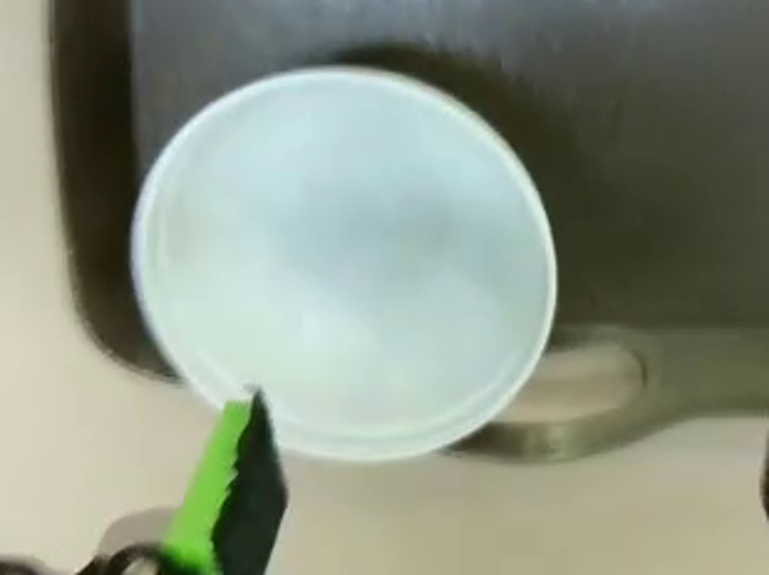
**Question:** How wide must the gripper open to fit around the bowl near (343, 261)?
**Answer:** I'd estimate 0.118 meters.

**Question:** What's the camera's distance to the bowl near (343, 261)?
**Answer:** Around 0.272 meters.

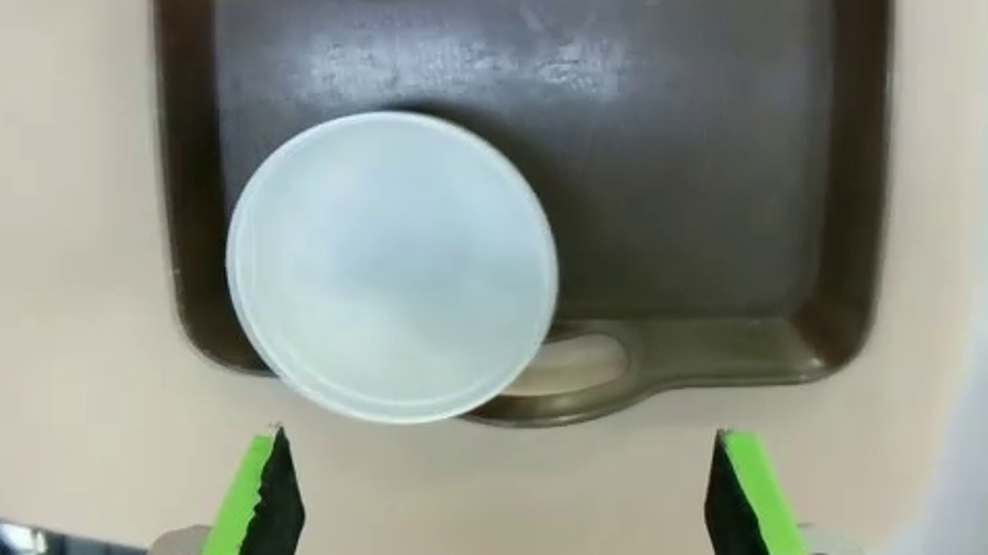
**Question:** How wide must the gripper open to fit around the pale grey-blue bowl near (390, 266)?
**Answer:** I'd estimate 0.117 meters.

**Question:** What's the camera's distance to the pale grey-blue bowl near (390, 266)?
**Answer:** Around 0.282 meters.

